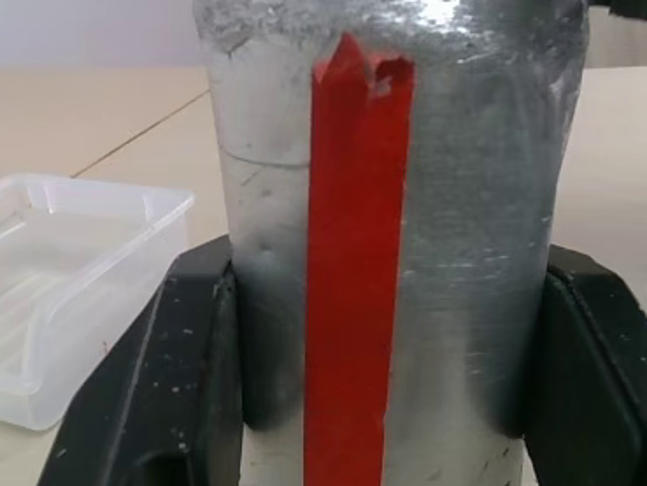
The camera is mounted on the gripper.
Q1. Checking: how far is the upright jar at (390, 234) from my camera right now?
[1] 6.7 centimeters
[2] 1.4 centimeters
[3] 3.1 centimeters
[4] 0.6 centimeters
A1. 1

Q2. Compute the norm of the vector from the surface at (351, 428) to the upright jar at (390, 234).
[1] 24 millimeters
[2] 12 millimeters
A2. 1

